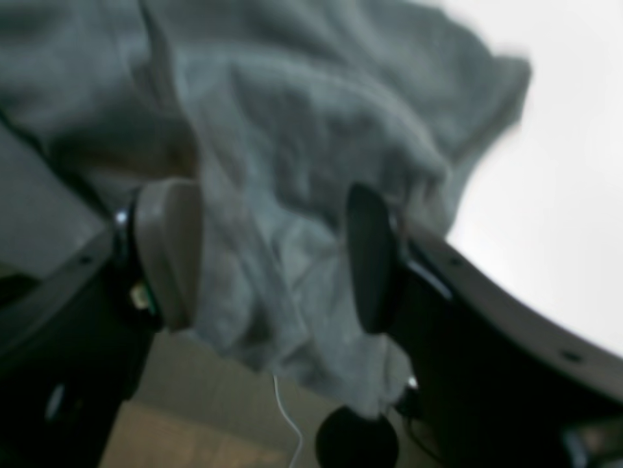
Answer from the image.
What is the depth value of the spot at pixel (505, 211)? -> 206 mm
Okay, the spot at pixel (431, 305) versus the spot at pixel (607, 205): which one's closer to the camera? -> the spot at pixel (431, 305)
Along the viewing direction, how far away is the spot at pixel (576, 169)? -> 213 mm
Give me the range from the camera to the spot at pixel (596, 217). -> 216 mm
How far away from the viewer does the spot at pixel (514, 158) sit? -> 206 mm
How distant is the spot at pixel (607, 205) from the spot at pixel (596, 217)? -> 10 mm
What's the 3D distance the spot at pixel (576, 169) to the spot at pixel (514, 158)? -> 38 mm
